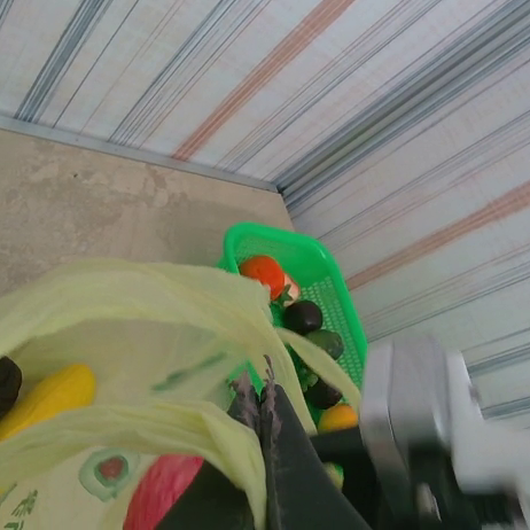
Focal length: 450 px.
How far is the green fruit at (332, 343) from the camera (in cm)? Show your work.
Actual size ≈ 5.5 cm
Opposite edges: (315, 330), (343, 352)
Size in the image = √((343 - 315)² + (352 - 330)²) = 36 px
Distance from the camera = focal length × actual size / size in the image = 450 × 5.5 / 36 = 68.8 cm
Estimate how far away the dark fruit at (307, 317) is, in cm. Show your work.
Actual size ≈ 6.3 cm
Opposite edges: (283, 317), (322, 317)
Size in the image = 322 - 283 = 39 px
Distance from the camera = focal length × actual size / size in the image = 450 × 6.3 / 39 = 72.7 cm
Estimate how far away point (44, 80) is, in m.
0.553
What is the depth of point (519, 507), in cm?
10.4
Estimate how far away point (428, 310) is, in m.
0.804
